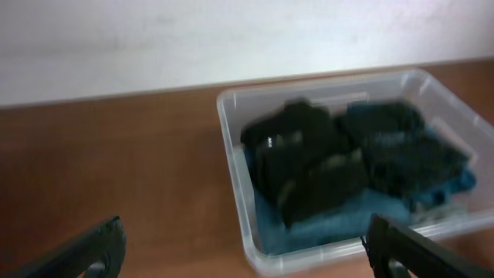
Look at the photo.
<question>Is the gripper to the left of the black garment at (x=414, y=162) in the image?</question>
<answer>yes</answer>
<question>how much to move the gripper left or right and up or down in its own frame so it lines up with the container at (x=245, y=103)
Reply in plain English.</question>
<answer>It's 0.5 centimeters left and 6.3 centimeters down.</answer>
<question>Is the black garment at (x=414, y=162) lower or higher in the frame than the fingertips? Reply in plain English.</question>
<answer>The black garment at (x=414, y=162) is higher in the frame.</answer>
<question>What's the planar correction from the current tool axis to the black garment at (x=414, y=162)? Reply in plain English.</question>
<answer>It's 21.6 centimeters right and 9.7 centimeters down.</answer>
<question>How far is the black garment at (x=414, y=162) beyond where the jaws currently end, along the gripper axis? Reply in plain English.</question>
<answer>Estimated 20.8 centimeters.</answer>
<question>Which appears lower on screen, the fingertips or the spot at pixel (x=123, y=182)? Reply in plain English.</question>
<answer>In the 2D image, the fingertips appear lower than the spot at pixel (x=123, y=182).</answer>
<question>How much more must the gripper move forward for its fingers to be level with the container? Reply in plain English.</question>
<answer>About 34.5 centimeters.</answer>
